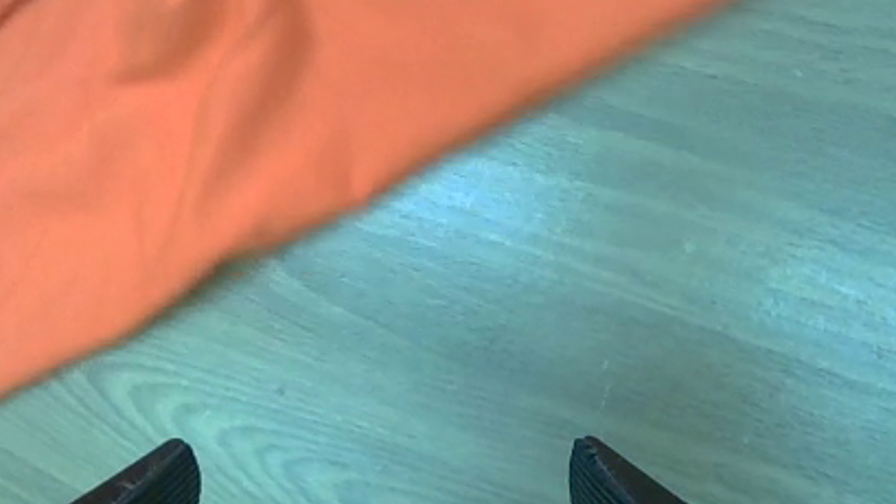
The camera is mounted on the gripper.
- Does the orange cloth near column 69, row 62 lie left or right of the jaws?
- Left
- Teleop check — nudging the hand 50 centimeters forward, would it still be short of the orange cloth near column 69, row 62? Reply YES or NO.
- NO
